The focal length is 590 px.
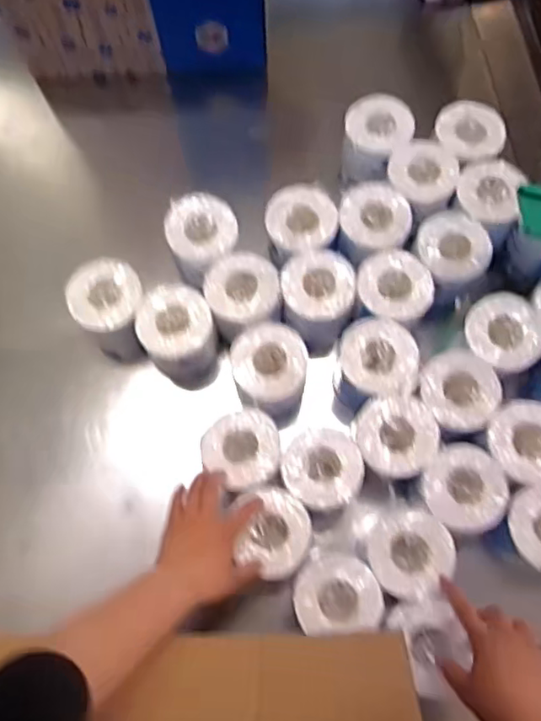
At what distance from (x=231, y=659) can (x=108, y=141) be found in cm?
92.5

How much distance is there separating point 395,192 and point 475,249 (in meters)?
0.134

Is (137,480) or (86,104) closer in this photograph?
(137,480)

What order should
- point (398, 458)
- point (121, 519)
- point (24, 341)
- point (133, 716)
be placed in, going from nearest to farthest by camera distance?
point (133, 716)
point (398, 458)
point (121, 519)
point (24, 341)

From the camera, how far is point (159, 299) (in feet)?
2.534

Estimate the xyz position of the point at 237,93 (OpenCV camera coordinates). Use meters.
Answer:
(-0.061, -0.486, 1.083)

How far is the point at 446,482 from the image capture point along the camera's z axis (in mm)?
702

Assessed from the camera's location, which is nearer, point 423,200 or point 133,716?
point 133,716

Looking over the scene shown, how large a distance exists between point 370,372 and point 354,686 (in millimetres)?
369

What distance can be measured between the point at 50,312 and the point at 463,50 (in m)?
0.904

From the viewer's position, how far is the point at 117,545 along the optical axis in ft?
2.516

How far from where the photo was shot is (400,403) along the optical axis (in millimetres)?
734

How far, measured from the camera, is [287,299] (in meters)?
0.771

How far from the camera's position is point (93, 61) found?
3.333 ft

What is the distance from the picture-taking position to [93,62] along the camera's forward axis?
1016 mm

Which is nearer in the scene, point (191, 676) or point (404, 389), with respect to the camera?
point (191, 676)

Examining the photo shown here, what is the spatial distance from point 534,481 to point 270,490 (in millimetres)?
313

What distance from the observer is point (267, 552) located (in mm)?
676

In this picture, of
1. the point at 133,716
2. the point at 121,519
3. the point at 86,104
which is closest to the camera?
the point at 133,716

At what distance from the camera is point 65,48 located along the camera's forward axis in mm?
980

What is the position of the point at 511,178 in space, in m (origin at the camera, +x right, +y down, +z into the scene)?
(0.334, -0.252, 0.822)

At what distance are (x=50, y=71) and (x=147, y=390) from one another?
591 mm

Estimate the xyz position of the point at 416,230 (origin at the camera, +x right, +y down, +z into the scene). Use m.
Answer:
(0.200, -0.178, 0.810)
